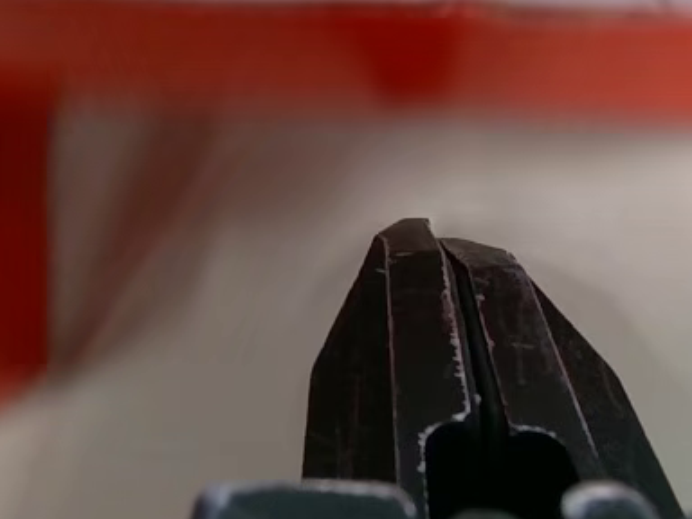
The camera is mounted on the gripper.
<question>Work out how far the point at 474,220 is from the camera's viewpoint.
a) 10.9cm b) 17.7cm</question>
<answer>a</answer>
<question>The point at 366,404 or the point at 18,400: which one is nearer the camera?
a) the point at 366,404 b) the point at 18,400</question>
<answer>a</answer>
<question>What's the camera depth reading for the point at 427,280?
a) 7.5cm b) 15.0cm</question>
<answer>a</answer>
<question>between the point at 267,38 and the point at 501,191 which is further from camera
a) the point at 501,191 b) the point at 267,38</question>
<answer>a</answer>
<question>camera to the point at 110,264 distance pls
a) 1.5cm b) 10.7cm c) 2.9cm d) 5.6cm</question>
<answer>b</answer>
